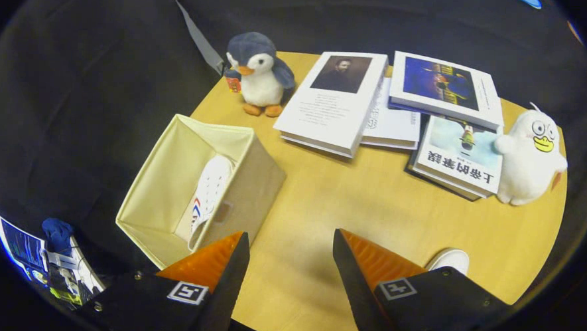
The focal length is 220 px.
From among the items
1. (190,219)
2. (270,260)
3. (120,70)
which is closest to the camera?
(270,260)

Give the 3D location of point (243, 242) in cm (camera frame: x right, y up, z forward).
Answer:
(-3.5, -6.4, 14.4)

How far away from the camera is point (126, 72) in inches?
24.64

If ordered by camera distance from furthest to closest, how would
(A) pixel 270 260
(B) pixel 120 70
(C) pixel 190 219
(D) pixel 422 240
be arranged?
(B) pixel 120 70 > (C) pixel 190 219 > (A) pixel 270 260 > (D) pixel 422 240

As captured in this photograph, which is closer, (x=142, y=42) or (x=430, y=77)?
(x=430, y=77)

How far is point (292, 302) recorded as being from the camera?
33.0 cm

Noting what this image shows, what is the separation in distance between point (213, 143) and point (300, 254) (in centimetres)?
29.3

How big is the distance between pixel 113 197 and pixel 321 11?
1.25 meters

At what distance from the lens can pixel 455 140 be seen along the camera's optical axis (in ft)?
1.01

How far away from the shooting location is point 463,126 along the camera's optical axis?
0.31 metres

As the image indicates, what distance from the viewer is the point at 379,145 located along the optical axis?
421 mm

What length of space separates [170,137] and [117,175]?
0.74 meters

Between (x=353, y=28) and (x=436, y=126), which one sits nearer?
(x=436, y=126)

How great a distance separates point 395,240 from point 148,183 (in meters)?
0.47

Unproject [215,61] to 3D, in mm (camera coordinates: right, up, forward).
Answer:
(-421, 635, 996)

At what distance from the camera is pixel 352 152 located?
0.35 meters

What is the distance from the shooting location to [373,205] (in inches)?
14.78

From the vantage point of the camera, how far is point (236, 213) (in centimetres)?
30.7

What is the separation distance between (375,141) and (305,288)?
0.34 meters

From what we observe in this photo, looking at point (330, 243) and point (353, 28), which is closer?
point (330, 243)

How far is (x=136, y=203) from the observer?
336 millimetres

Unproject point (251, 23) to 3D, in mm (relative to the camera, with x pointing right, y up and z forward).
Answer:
(-154, 594, 630)

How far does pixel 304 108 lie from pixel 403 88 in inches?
7.93
